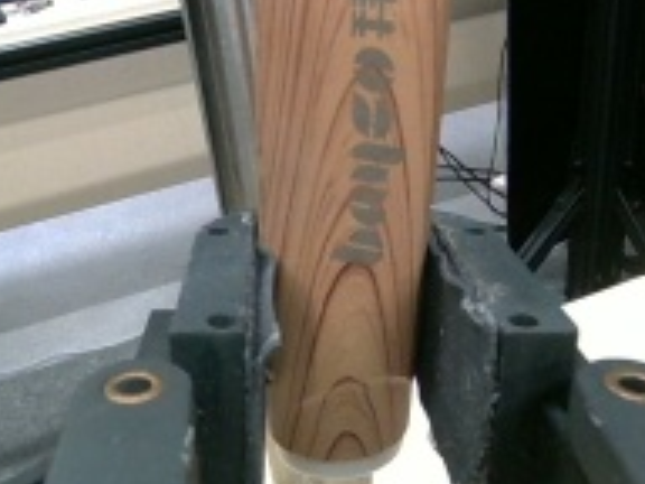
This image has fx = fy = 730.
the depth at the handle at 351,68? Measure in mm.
~88 mm
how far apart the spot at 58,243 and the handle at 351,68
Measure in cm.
~210.0 cm
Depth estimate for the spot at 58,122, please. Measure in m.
~1.404 m
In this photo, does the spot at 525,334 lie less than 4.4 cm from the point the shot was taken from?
no
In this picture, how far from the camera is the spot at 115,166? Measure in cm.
~149.3 cm
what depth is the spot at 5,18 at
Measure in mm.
~1331 mm
